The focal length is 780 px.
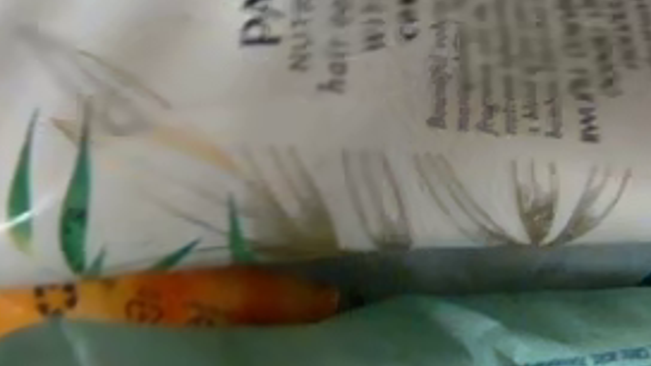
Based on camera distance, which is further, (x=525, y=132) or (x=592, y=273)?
(x=592, y=273)

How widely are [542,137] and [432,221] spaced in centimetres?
1.4

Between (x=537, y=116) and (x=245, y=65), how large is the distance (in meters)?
0.03

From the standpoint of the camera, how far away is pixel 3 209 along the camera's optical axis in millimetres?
83

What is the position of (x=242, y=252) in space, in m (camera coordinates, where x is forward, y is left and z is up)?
(0.082, 0.008, -0.007)

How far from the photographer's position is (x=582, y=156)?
77 millimetres

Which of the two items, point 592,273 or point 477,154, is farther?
point 592,273

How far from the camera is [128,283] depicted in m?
0.09

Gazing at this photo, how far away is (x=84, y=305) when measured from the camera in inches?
3.45

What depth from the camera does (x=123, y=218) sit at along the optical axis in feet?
0.27

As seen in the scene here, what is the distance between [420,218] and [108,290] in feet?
0.12

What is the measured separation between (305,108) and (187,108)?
1.2 cm

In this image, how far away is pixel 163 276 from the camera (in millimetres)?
87

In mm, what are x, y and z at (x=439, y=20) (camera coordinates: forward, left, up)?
(83, -12, 17)

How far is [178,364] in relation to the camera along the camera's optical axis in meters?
0.08

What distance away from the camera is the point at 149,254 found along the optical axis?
0.08 metres

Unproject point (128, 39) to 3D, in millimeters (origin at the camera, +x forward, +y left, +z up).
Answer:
(84, 20, 15)

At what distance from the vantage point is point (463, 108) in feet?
0.26
